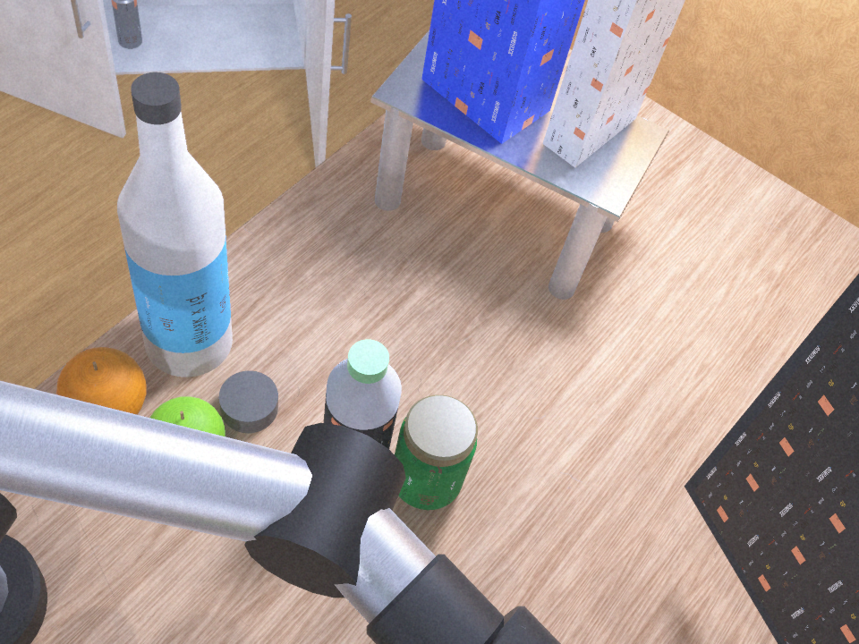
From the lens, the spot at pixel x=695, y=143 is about 1106 mm away.
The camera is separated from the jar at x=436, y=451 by 750 mm.
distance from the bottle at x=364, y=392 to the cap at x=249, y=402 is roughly 144 mm
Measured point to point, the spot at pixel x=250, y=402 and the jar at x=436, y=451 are 180 mm apart.
